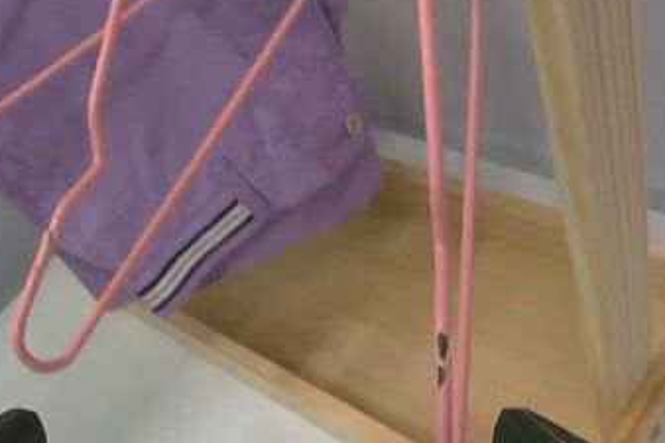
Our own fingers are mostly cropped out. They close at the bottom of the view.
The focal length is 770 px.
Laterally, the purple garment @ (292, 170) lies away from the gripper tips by 10 mm right.
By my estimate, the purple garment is 533 mm from the camera.
